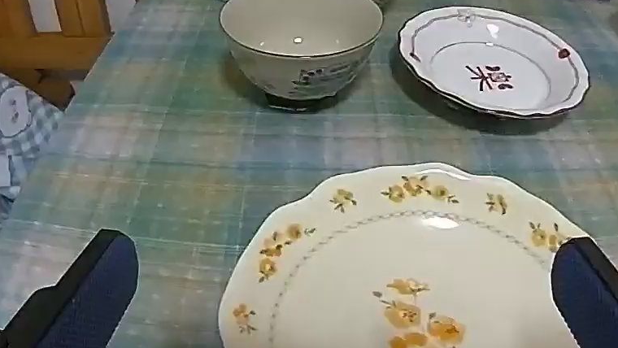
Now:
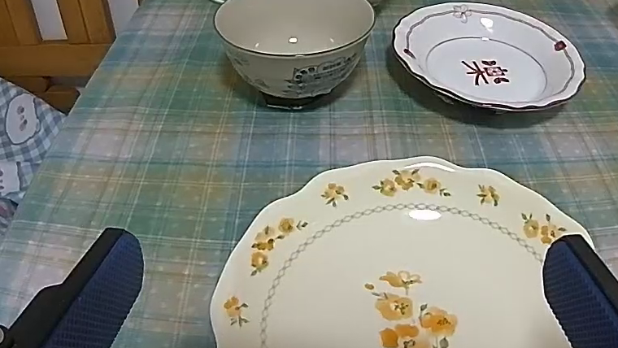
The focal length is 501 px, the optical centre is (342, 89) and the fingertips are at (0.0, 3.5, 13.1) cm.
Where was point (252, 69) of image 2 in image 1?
[258, 69]
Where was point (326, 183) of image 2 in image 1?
[335, 188]
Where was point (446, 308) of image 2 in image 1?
[455, 317]
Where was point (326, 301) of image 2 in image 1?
[333, 308]
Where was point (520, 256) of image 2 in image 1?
[527, 265]
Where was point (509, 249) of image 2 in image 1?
[516, 257]
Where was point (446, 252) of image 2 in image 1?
[454, 260]
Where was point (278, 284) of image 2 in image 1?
[285, 291]
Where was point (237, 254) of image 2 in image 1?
[245, 260]
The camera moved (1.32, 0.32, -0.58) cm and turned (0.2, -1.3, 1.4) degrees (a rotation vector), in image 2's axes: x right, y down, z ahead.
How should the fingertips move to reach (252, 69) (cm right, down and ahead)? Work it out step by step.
Match in image 1: (258, 69)
Lens distortion: small
With the camera's turn undone = (258, 69) rotated by (-0.2, 1.3, -1.4) degrees = (269, 73)
Parallax in x = 269 − 252 = 17 px
Pixels from centre = 269 − 342 = -73 px
Depth = (focal length × move right − pixels from centre × move ahead) / parallax = (501 × 1.32 − (-73) × (-0.58)) / 17 = (661.32 − 42.34) / 17 = 618.98 / 17 = 36.4 cm
Right of the camera = (x − centre x) × depth / focal length = (252 − 342) × 36.4 / 501 = -6.5 cm
Down from the camera = (y − centre y) × depth / focal length = (69 − 89) × 36.4 / 501 = -1.5 cm
Offset = (right, down, depth) − fingertips = (-6.5, -1.5, 36.4) − (0.0, 3.5, 13.1) = (-6.5, -5.0, 23.3) cm
Between the fingers? no
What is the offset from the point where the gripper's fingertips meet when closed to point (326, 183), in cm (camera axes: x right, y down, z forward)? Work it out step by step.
Match in image 1: (335, 188)
Lens distortion: small
With the camera's turn undone = (335, 188) rotated by (-0.2, 1.3, -1.4) degrees = (349, 190)
Parallax in x = 349 − 326 = 23 px
Pixels from centre = 349 − 342 = 7 px
Depth = (focal length × move right − pixels from centre × move ahead) / parallax = (501 × 1.32 − 7 × (-0.58)) / 23 = (661.32 − (-4.06)) / 23 = 665.38 / 23 = 28.9 cm
Right of the camera = (x − centre x) × depth / focal length = (326 − 342) × 28.9 / 501 = -0.9 cm
Down from the camera = (y − centre y) × depth / focal length = (183 − 89) × 28.9 / 501 = 5.4 cm
Offset = (right, down, depth) − fingertips = (-0.9, 5.4, 28.9) − (0.0, 3.5, 13.1) = (-0.9, 1.9, 15.8) cm
Between the fingers? no
